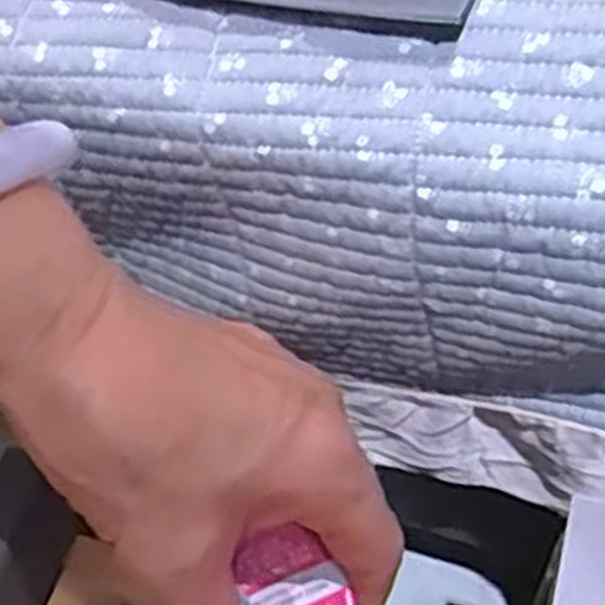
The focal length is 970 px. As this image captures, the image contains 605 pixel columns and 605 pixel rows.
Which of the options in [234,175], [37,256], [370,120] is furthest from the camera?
[234,175]

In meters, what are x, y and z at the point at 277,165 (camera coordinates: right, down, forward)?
(-0.007, -0.039, 0.270)

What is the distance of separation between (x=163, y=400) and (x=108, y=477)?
2.2 cm

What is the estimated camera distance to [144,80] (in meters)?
0.275

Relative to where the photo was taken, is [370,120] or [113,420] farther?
[370,120]

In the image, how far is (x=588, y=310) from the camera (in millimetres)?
261

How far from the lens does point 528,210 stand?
0.807 ft

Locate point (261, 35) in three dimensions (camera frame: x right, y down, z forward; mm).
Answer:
(-12, -75, 267)

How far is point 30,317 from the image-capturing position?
223 millimetres

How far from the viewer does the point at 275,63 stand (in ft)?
0.870

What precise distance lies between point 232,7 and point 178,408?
11.4 centimetres

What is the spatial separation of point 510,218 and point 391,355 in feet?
0.305

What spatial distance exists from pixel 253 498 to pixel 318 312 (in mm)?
83

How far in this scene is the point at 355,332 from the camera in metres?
0.320

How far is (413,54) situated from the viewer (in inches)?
10.00

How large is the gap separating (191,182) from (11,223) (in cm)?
7.7

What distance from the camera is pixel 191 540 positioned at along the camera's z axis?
243mm

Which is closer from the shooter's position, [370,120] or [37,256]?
[37,256]

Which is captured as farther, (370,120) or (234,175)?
(234,175)

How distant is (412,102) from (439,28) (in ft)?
0.069

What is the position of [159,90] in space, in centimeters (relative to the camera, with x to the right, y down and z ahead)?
(-4.1, -6.0, 27.4)

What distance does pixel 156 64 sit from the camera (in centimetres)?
27.5

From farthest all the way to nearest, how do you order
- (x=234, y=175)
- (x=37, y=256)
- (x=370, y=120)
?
(x=234, y=175) → (x=370, y=120) → (x=37, y=256)
